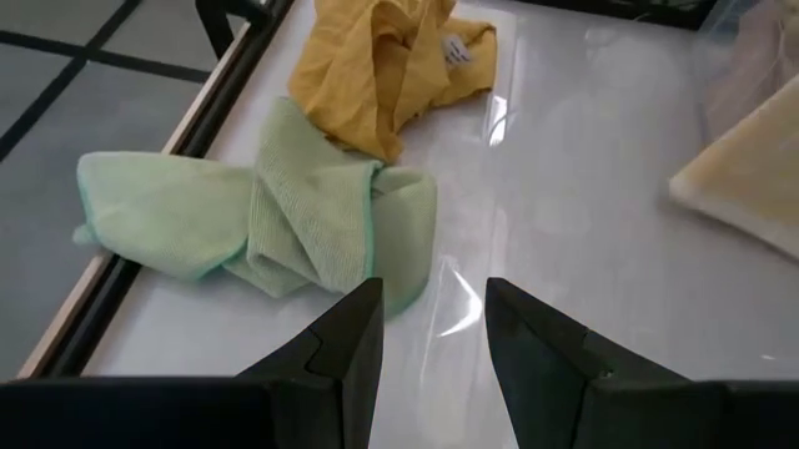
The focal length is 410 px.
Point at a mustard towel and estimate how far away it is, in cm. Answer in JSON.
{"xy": [388, 75], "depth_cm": 38.8}
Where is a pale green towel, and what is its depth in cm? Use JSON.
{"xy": [287, 218], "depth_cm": 31.3}
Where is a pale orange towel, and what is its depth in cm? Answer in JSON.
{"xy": [749, 175], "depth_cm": 33.3}
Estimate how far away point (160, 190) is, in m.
0.339
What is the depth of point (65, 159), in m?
1.464
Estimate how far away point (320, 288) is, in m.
0.344
